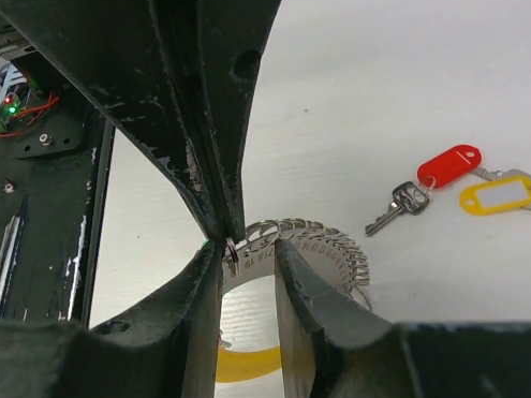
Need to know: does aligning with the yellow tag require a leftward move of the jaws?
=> No
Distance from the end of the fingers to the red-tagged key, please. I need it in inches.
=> 8.4
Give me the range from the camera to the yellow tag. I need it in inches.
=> 11.0
